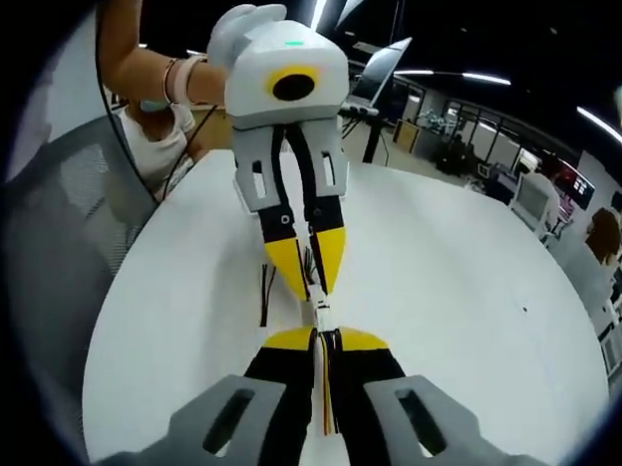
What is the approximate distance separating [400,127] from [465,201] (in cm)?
437.9

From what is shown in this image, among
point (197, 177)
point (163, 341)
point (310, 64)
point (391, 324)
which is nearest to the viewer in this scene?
point (310, 64)

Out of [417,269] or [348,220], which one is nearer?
[417,269]

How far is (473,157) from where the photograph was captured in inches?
133.74

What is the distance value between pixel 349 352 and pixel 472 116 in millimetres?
5823

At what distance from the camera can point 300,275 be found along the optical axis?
0.138 meters

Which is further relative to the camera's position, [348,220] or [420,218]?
[420,218]

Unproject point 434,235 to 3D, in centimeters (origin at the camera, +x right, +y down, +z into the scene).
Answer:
(21.4, 0.4, 32.1)

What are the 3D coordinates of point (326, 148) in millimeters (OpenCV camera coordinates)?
(10, -59, 139)

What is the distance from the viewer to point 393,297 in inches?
8.18

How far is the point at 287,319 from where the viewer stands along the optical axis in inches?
6.82

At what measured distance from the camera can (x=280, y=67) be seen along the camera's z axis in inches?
3.06

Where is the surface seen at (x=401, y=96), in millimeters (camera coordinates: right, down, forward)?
(2272, -3554, 4189)

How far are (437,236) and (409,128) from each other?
4533mm

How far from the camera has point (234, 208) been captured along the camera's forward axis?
0.290 metres

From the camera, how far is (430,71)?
348.6 centimetres

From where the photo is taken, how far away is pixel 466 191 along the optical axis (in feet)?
1.975

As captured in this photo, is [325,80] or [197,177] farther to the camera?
[197,177]

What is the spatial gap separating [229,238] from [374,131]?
630 mm

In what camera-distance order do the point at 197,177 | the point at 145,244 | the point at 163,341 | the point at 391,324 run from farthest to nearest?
the point at 197,177 > the point at 145,244 > the point at 391,324 > the point at 163,341

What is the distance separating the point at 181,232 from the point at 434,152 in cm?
501.3

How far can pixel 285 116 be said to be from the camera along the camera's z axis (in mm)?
117
